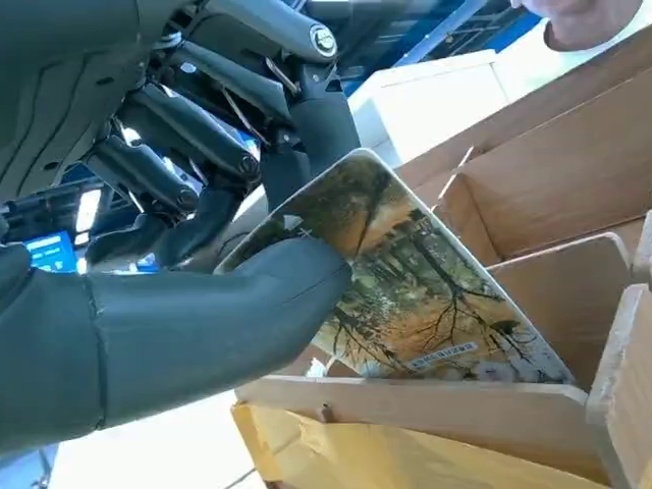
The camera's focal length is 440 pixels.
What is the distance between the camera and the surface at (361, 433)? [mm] 145 millimetres
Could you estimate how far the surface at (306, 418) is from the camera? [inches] 6.9 inches
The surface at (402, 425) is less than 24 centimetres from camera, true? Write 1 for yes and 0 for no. 1
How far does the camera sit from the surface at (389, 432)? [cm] 13.2 centimetres
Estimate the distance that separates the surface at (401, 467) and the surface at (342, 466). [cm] 3.6 centimetres
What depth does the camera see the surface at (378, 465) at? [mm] 142 millimetres
